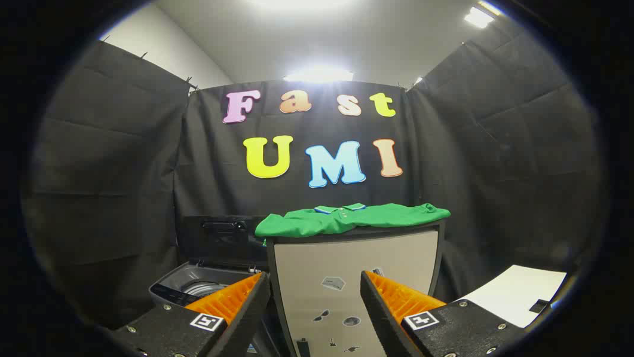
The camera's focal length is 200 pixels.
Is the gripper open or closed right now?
It's open.
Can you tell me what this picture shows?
A fisheye view past a gripper's two orange-padded fingers shows a green garment lying on a pale cabinet, with black curtains behind it carrying colourful letters that spell "Fast UMI".
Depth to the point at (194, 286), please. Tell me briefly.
The point at (194, 286) sits 516 mm from the camera.
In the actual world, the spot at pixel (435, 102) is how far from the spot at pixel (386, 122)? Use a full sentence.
The vector from the spot at pixel (435, 102) to the spot at pixel (386, 122) has a length of 403 mm.
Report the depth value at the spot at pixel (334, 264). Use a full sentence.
The spot at pixel (334, 264) appears at a camera distance of 367 mm.
